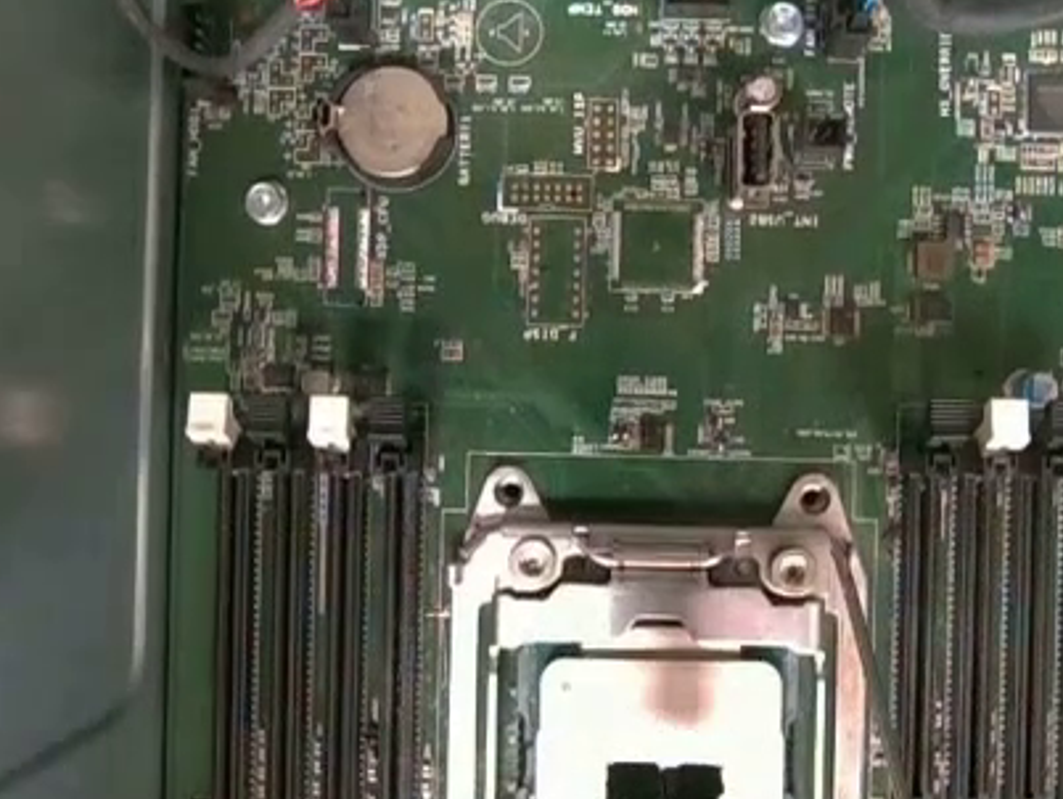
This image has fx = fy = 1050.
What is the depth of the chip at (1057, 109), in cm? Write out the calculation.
Real size ≈ 1.2 cm
Edges: (1057, 70), (1057, 136)
Size in pixels = 136 - 70 = 66 px
Depth = focal length · real size / size in pixels = 1050 · 1.2 / 66 = 19.1 cm
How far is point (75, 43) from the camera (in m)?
0.160
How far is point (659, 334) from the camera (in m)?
0.194
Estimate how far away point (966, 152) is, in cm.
19.4
